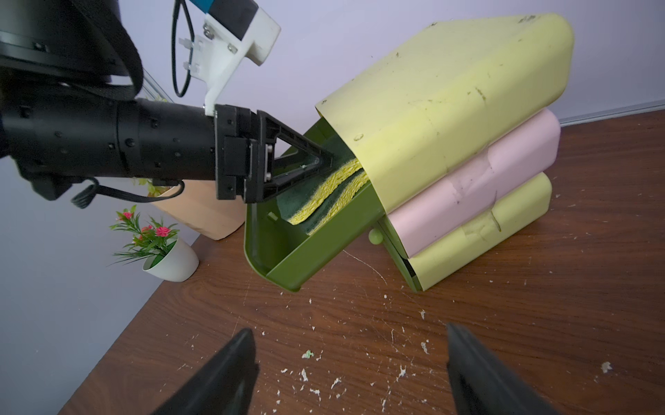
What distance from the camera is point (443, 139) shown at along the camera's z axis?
19.1 centimetres

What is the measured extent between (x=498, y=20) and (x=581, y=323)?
0.296 m

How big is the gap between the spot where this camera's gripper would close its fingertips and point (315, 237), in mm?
116

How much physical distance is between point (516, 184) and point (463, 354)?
0.241 m

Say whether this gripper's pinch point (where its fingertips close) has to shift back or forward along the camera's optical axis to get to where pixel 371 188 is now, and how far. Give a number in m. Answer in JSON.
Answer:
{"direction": "forward", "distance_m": 0.106}

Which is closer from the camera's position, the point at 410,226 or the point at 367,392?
the point at 410,226

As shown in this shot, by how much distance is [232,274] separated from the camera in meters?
0.550

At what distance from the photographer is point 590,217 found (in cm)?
30.3

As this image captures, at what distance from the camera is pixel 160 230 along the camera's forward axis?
0.581 metres

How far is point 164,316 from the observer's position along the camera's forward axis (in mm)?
546

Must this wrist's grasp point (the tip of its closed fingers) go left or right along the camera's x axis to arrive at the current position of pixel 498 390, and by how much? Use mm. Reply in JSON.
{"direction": "right", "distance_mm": 43}

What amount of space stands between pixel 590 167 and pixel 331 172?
39.6 cm

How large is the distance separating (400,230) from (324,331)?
217 millimetres

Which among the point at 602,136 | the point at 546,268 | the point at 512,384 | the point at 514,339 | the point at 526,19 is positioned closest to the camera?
the point at 512,384

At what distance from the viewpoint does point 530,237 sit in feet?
1.044

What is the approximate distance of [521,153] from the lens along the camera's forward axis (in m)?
0.229

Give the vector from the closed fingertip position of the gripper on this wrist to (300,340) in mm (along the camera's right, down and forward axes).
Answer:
(-59, 145, 269)

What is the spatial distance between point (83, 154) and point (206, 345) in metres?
0.390

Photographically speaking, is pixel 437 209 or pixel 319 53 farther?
pixel 319 53

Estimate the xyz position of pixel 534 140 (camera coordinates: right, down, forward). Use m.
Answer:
(0.191, -0.059, 0.227)

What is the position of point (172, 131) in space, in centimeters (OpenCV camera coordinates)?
(-12.9, -5.4, 18.2)

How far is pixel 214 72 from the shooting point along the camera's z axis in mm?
205

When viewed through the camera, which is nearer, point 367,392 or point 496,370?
point 496,370

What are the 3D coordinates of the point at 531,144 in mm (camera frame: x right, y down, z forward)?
(189, -56, 228)

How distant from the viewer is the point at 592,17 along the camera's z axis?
0.322 m

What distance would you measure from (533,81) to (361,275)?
31.7 centimetres

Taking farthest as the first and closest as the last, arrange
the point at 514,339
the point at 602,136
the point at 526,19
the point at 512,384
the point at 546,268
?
1. the point at 602,136
2. the point at 546,268
3. the point at 514,339
4. the point at 526,19
5. the point at 512,384
